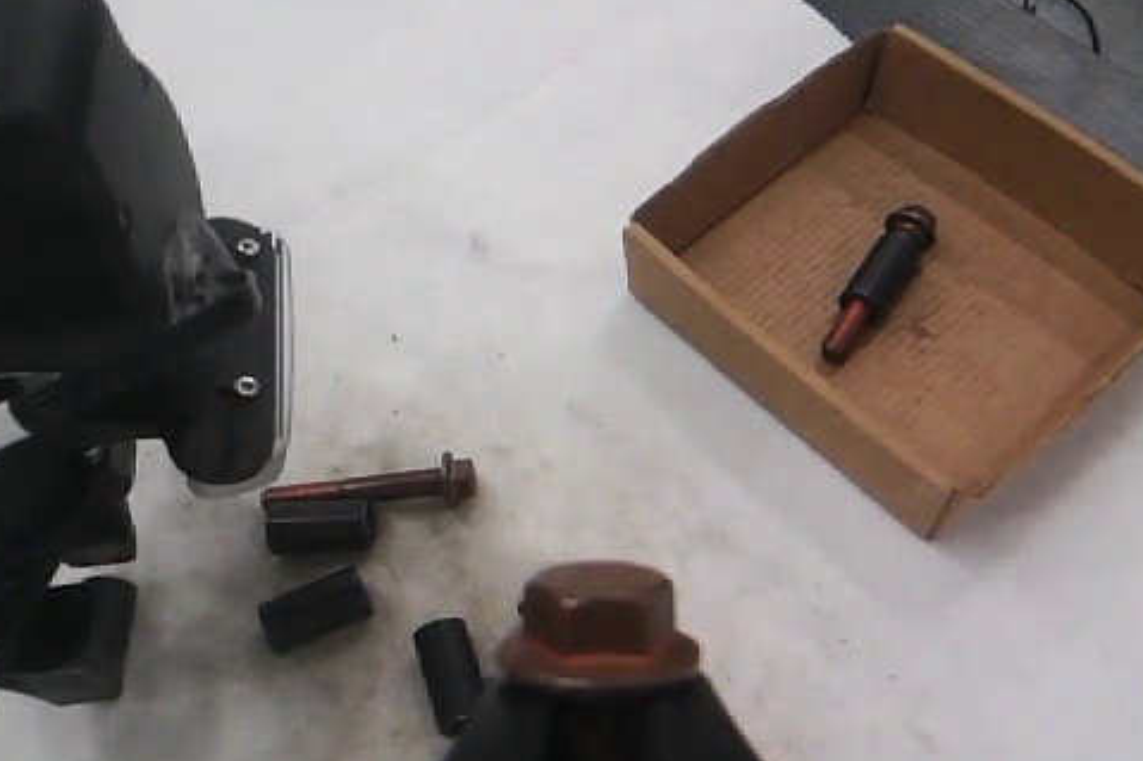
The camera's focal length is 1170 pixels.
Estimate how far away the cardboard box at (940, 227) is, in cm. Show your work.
True size ≈ 15.8 cm
Edge pixels: (779, 416), (1041, 110)
Size in the image = √((1041 − 779)² + (416 − 110)²) = 403 px
Distance = focal length × true size / size in the image = 1170 × 15.8 / 403 = 45.9 cm
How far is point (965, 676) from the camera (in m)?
0.384
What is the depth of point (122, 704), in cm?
38.1
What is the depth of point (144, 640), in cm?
39.1
